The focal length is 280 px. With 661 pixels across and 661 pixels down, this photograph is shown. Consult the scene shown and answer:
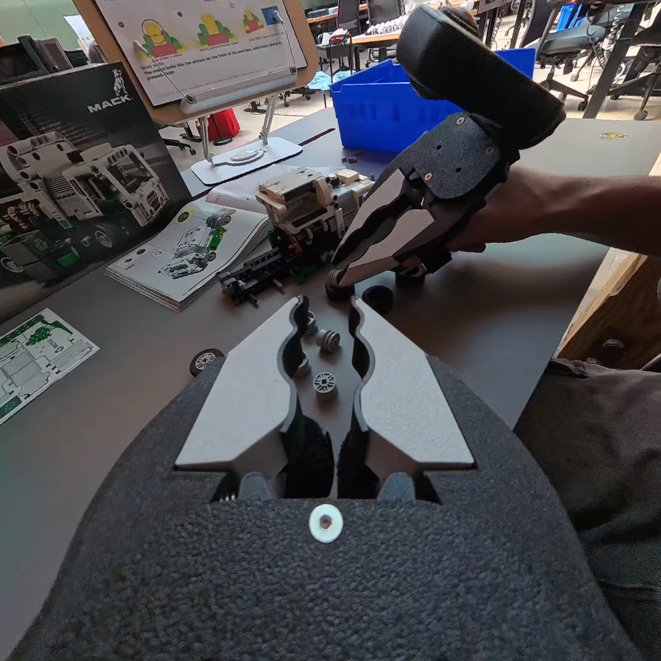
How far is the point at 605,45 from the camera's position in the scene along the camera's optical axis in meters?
2.51

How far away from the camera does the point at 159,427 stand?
7.1cm

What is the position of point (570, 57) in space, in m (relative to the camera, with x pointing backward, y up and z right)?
(-2.238, 2.202, 1.935)

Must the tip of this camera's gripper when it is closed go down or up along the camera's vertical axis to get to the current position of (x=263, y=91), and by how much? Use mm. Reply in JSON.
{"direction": "up", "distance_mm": 402}

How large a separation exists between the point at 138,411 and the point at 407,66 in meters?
0.30

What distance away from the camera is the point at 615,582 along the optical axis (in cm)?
22.2

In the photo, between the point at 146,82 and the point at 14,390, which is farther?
the point at 146,82

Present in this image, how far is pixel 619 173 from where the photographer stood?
0.36 metres

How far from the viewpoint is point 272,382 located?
0.09 metres

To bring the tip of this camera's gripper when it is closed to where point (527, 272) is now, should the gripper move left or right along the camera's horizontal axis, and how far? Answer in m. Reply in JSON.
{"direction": "right", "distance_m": 0.195}

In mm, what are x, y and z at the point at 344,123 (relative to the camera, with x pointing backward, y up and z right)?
(-540, 402, 28)

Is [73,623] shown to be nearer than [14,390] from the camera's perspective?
Yes

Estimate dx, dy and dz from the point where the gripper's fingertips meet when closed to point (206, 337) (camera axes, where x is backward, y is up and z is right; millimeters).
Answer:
(-130, -21, -127)

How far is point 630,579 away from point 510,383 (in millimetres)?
183

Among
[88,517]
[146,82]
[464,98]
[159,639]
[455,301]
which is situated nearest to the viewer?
[159,639]

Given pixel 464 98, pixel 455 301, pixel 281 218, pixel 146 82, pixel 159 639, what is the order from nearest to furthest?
pixel 159 639 → pixel 464 98 → pixel 455 301 → pixel 281 218 → pixel 146 82

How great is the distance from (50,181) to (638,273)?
3.793ft

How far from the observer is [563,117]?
0.587 feet

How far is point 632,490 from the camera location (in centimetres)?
25.0

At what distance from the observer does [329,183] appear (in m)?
0.28

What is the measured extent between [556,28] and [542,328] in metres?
4.08

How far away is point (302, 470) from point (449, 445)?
13.5 cm

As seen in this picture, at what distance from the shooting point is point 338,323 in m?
0.27

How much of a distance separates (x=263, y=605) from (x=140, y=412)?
0.25 meters

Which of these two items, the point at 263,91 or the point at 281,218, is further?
the point at 263,91

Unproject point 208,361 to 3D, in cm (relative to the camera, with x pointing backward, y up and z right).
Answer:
(-24.2, -2.7, -10.7)

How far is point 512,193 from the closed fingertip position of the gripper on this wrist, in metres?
0.18
